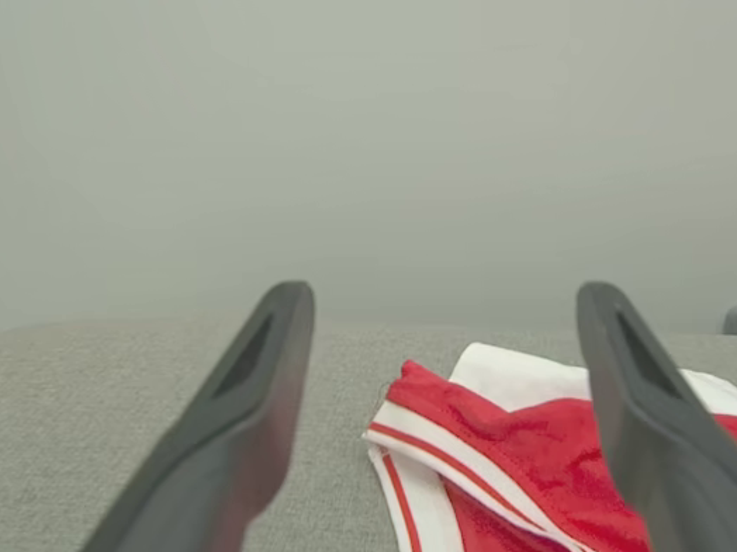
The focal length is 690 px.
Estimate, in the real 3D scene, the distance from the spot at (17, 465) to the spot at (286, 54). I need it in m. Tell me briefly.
I get 0.425 metres.
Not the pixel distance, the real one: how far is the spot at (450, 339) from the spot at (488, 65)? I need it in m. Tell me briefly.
~0.299 metres
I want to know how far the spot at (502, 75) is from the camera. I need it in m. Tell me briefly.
Around 0.601 metres.
